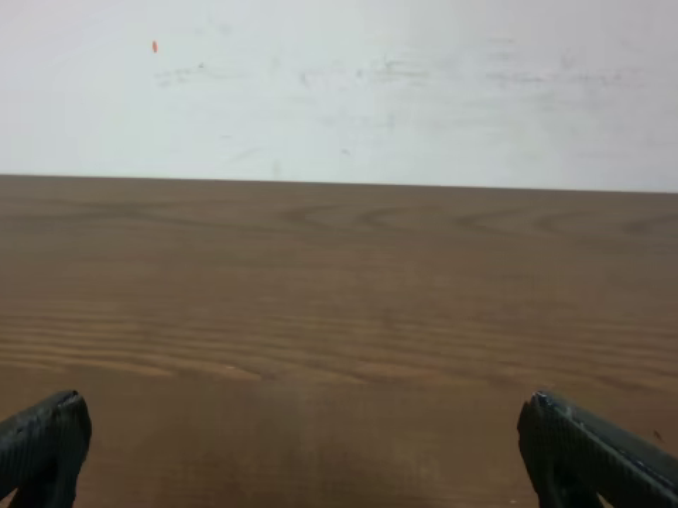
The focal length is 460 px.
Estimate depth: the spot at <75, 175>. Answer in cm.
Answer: 59.4
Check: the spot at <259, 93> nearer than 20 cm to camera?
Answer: No.
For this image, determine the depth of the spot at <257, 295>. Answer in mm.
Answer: 399
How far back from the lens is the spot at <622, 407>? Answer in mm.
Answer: 317
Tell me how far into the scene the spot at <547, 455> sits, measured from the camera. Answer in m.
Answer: 0.088
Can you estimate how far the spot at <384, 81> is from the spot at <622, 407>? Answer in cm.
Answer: 40.6
